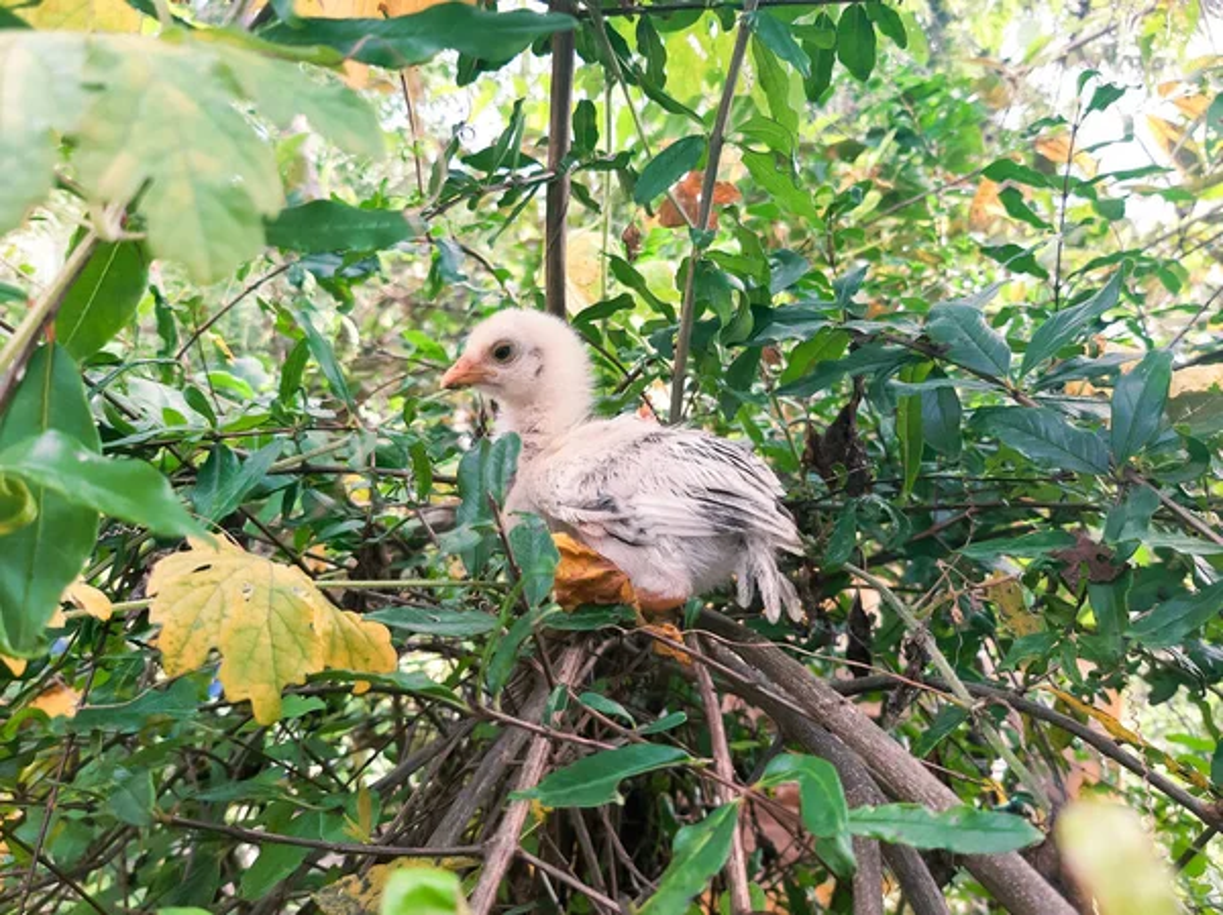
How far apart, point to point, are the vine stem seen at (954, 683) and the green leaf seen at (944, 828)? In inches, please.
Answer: 6.1 in
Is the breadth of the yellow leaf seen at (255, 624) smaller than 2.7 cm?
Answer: No
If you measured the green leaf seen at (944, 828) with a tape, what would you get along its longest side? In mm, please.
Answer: 50 mm
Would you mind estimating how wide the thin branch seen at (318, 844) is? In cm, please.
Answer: 0.3 cm
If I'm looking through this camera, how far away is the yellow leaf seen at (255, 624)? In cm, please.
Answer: 40.3 cm
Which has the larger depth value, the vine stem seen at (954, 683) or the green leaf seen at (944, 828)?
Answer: The vine stem
